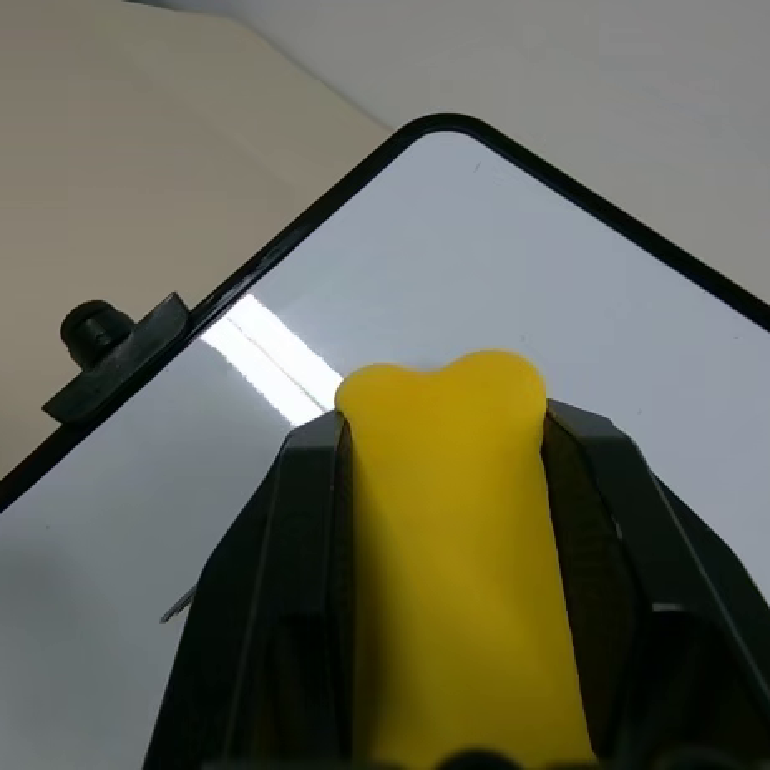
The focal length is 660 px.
### What is the position of the small yellow sponge eraser expressed in the camera frame? Axes: x right, y down, z forward. Answer in cm.
(1.1, 3.5, 8.4)

### Relative to the camera, where is the small black knob? Axes are x right, y down, z forward; units are cm.
(-5.6, -0.8, 12.7)

